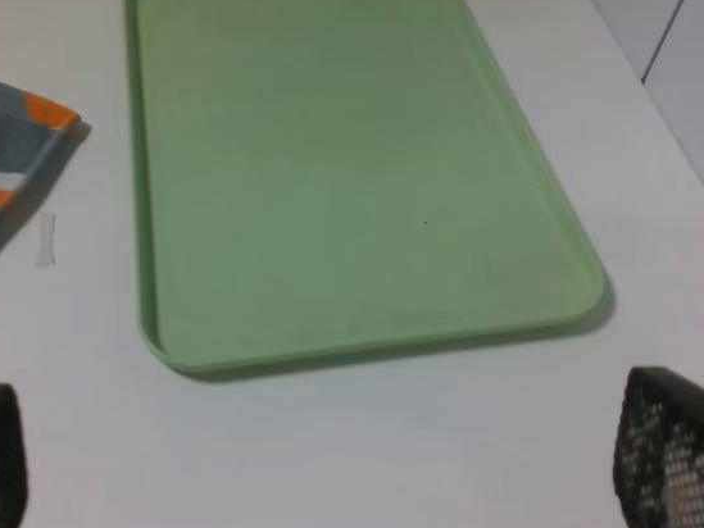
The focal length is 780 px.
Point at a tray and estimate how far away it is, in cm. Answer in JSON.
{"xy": [345, 144], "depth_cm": 50.3}
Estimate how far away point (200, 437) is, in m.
0.38
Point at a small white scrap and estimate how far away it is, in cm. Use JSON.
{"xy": [46, 240], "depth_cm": 45.5}
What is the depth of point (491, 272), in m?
0.44
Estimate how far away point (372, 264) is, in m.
0.45
